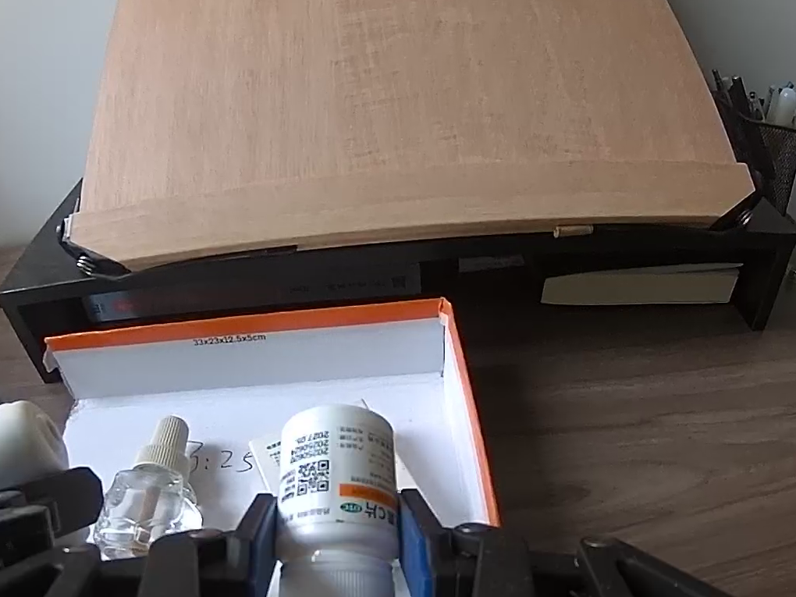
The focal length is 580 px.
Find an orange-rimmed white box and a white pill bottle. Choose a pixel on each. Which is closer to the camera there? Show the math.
Orange-rimmed white box: pixel (236, 377), depth ≈ 31.8 cm
White pill bottle: pixel (335, 489), depth ≈ 12.5 cm
Compare the depths: 12.5 < 31.8
Closer: white pill bottle
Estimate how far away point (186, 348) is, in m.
0.306
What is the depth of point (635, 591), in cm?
7.7
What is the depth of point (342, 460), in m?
0.130
